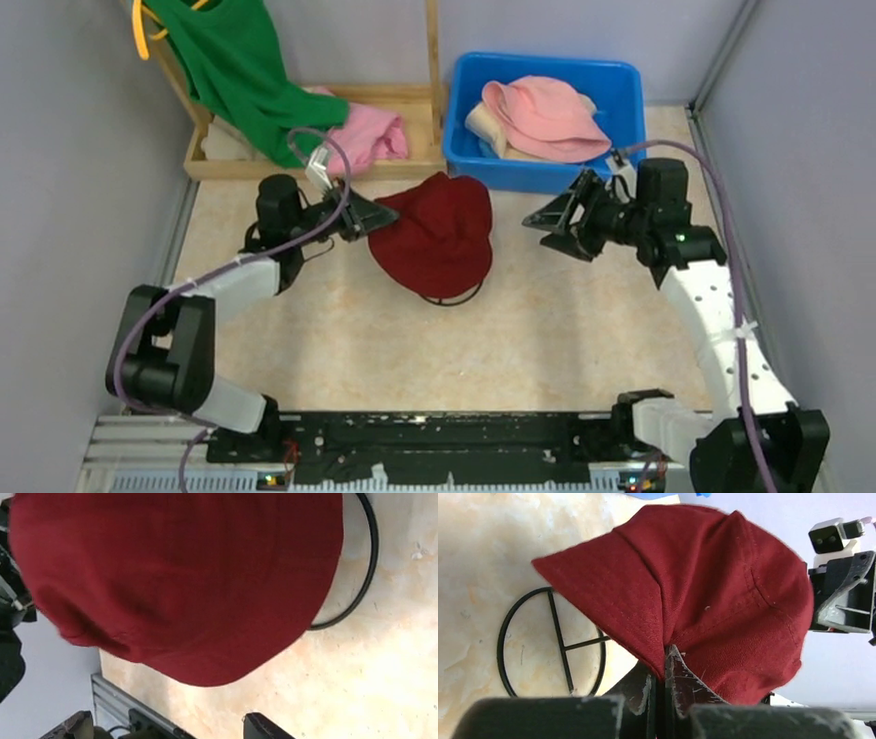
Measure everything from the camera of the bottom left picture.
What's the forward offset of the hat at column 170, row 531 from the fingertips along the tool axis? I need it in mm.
about 92 mm

